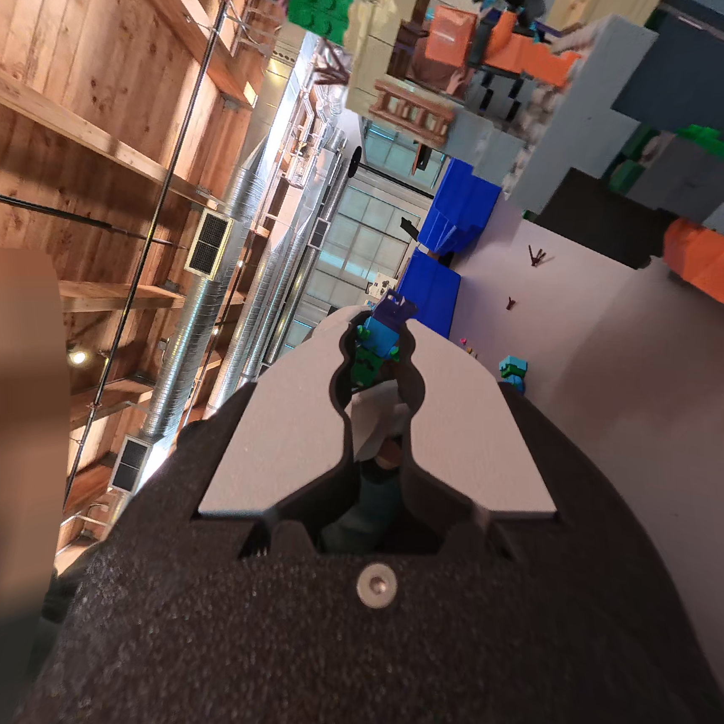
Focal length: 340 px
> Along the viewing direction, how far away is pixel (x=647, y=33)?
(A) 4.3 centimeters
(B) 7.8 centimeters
B
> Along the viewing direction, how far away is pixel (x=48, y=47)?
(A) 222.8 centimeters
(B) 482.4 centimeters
A
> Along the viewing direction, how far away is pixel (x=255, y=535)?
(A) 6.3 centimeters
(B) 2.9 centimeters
A
